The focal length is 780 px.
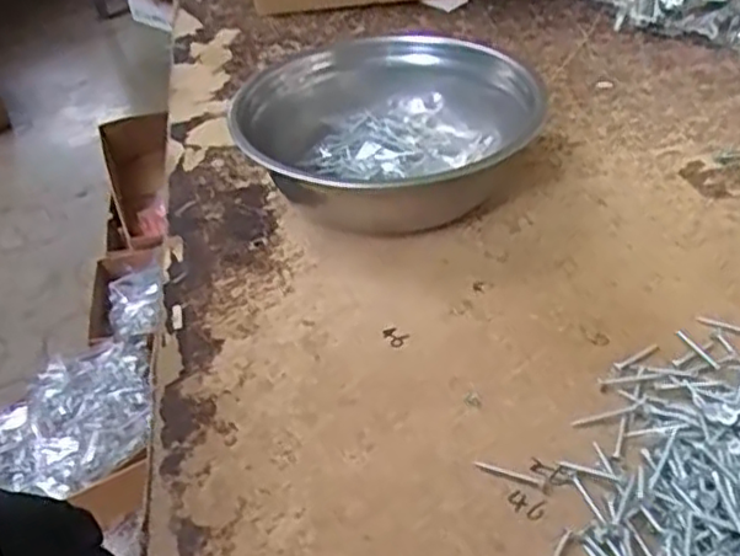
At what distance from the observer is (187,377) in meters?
0.42

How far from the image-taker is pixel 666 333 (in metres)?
0.43

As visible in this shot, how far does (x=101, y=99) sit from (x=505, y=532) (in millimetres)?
2491

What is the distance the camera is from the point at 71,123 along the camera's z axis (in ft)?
8.01

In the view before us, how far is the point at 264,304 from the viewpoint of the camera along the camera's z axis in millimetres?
468

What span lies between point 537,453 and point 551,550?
0.170 feet

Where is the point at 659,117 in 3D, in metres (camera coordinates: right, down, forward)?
(0.225, -0.125, 0.607)

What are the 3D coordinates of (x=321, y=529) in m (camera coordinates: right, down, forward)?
(-0.022, 0.113, 0.352)

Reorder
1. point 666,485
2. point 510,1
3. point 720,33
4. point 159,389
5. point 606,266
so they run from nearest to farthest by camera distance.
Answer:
point 666,485, point 159,389, point 606,266, point 720,33, point 510,1

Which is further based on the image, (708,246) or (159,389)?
(708,246)

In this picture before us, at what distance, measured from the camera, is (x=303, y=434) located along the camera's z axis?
394 mm

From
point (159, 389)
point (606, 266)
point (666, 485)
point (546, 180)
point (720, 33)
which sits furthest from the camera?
point (720, 33)

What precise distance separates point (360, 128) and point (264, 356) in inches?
8.90

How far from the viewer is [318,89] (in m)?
0.59

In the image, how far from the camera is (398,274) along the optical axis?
477 mm

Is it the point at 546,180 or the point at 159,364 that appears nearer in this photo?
the point at 159,364

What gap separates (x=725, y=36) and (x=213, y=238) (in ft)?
1.59

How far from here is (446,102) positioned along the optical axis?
595 millimetres

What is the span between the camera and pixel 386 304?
0.46 metres

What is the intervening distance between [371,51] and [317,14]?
0.29 metres

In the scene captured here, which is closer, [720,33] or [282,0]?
[720,33]

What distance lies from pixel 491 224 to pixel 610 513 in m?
0.22

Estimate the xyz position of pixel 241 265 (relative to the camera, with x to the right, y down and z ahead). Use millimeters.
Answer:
(-82, -8, 500)
